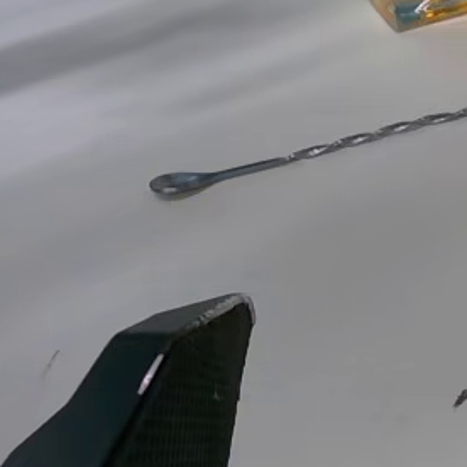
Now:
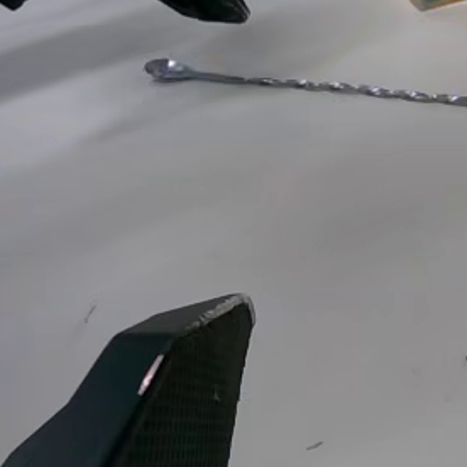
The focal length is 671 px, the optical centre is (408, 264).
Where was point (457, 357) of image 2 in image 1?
[445, 402]
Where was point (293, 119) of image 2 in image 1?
[268, 147]
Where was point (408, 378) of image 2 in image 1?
[394, 427]
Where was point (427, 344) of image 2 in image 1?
[412, 389]
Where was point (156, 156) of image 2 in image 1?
[124, 188]
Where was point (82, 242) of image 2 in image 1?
[46, 283]
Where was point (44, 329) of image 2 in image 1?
[7, 378]
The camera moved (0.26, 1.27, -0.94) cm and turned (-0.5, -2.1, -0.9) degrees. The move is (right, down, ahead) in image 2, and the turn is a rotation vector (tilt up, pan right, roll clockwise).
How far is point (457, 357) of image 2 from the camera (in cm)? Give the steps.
In image 1: (445, 402)
Lens distortion: small
Corrected for the turn = (445, 402) rotated by (0.5, 2.1, 0.9) degrees = (468, 397)
Disparity in y = 397 - 357 = 40 px
Pixels from centre = 397 - 264 = 133 px
Depth = (focal length × move down - pixels from centre × move ahead) / disparity = (671 × 1.27 - 133 × (-0.94)) / 40 = (852.17 - (-125.02)) / 40 = 977.19 / 40 = 24.4 cm
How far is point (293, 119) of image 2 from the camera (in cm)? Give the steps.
In image 1: (268, 147)
Lens distortion: small
Corrected for the turn = (268, 147) rotated by (0.5, 2.1, 0.9) degrees = (295, 140)
Disparity in y = 140 - 119 = 21 px
Pixels from centre = 140 - 264 = -124 px
Depth = (focal length × move down - pixels from centre × move ahead) / disparity = (671 × 1.27 - (-124) × (-0.94)) / 21 = (852.17 - 116.56) / 21 = 735.61 / 21 = 35.0 cm
